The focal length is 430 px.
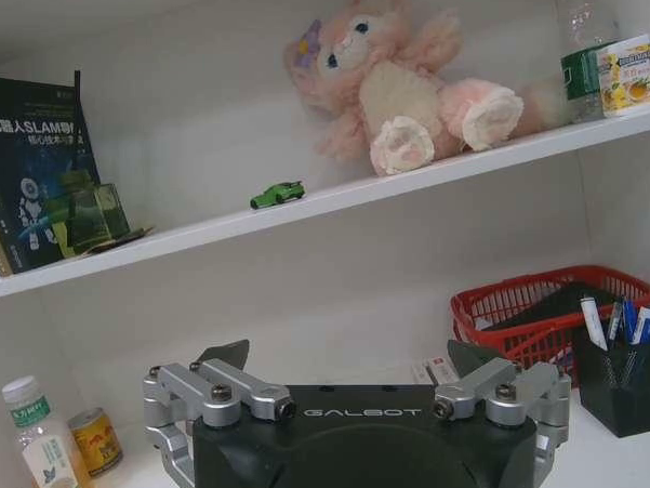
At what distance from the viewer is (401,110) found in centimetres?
55.4

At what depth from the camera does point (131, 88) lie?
0.686 meters

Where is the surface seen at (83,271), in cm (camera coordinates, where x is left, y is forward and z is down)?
(28.3, 49.9, 3.2)

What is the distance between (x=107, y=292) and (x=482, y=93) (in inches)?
26.87

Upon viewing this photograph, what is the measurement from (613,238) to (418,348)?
1.143 feet

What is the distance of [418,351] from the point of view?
2.437 feet

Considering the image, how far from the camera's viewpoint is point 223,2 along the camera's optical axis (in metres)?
0.651

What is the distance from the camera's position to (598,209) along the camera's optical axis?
0.648 metres

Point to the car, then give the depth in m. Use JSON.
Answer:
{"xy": [278, 194], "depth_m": 0.525}

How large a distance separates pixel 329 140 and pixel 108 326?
52.6 centimetres

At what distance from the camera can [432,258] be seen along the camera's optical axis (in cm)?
71.2

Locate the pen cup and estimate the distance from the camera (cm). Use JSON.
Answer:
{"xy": [626, 380], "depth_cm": 46.4}

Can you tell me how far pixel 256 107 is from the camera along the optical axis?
681mm

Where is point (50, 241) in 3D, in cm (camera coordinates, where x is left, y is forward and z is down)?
(38.8, 60.0, -0.3)

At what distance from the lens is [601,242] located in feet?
2.175

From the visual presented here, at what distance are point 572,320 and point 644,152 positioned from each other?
225mm

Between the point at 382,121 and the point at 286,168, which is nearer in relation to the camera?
the point at 382,121

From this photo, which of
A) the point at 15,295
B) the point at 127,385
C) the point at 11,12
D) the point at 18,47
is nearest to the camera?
the point at 11,12

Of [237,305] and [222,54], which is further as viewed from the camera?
[237,305]
